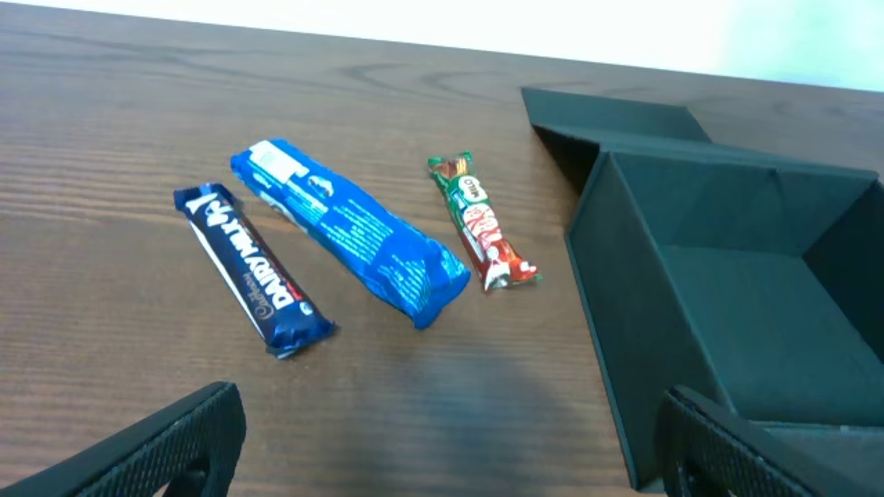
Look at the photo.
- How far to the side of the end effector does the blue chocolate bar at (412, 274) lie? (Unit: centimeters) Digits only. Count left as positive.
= +1.8
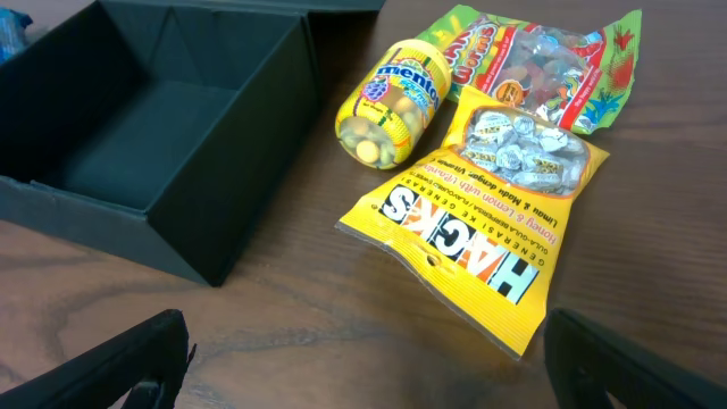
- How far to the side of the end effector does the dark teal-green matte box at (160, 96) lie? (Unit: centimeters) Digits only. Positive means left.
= +19.3
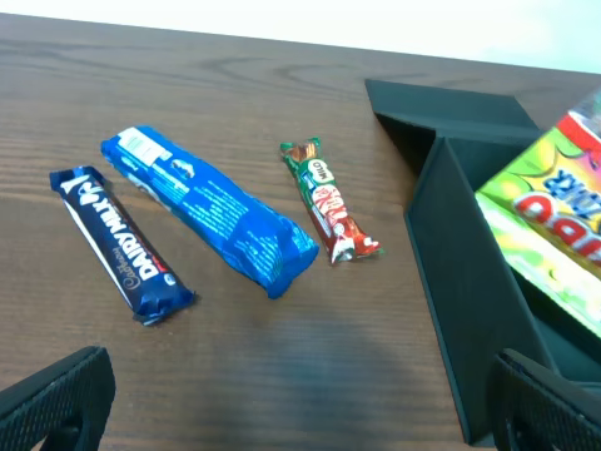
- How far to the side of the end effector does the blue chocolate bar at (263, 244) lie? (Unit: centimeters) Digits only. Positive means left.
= +2.0
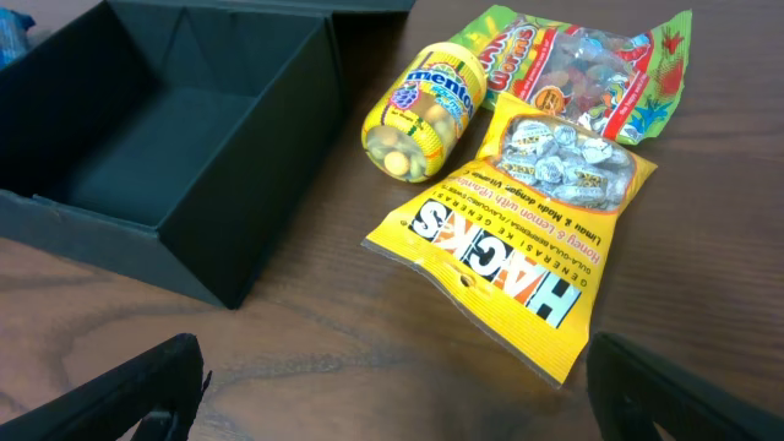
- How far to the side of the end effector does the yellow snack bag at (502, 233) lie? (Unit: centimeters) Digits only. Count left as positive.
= -5.6
